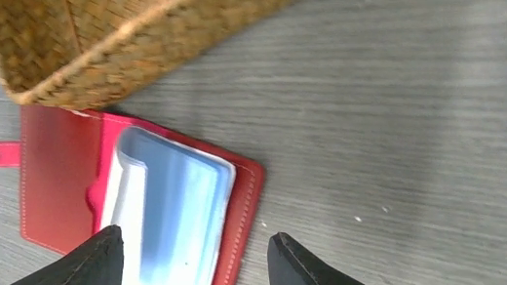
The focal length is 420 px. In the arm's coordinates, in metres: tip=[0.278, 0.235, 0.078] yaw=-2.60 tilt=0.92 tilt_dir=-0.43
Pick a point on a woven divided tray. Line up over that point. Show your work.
Woven divided tray: at (177, 16)
Where the gripper would land: (276, 211)
Error right in the image ≈ -0.011 m
Error up in the image ≈ 0.078 m
Image right, in the arm's axes = (cos(yaw), sin(yaw)) = (cos(-2.60), sin(-2.60)) = (-0.857, -0.516)
Image up, in the arm's axes = (-sin(yaw), cos(yaw)) = (0.516, -0.857)
Move = error right × image right + error up × image up = -0.011 × (-0.857, -0.516) + 0.078 × (0.516, -0.857) = (0.050, -0.061) m
Target = tip + move = (0.278, 0.235) + (0.050, -0.061) = (0.328, 0.174) m
Distance to move = √(0.050² + (-0.061)²) = 0.079 m
Lined up to begin with (within 0.02 m)? 0.079 ≥ 0.02, so no
